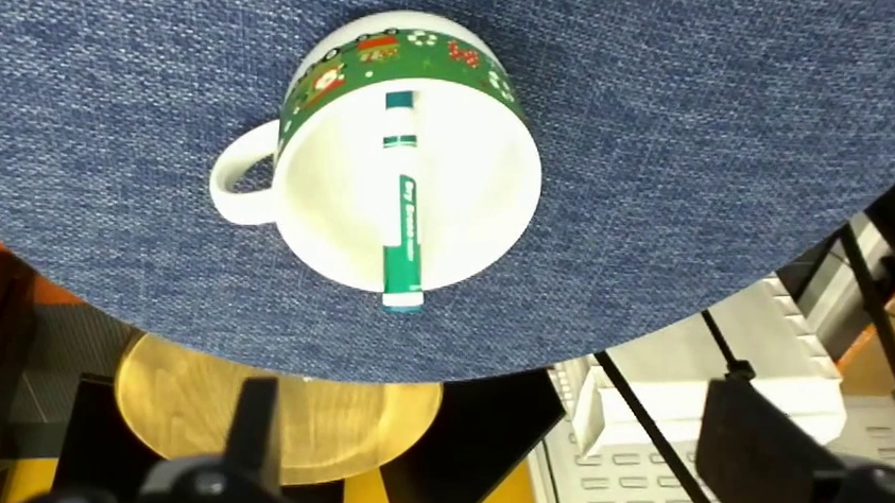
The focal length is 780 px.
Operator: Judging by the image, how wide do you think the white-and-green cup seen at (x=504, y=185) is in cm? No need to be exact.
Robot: About 13cm, judging by the image.
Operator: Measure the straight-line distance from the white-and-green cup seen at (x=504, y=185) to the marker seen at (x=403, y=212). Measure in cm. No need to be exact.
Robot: Estimated: 5cm.
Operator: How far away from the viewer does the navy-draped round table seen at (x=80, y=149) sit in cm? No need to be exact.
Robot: 43cm from the camera.
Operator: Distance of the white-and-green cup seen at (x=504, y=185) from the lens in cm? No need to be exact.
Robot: Roughly 36cm from the viewpoint.
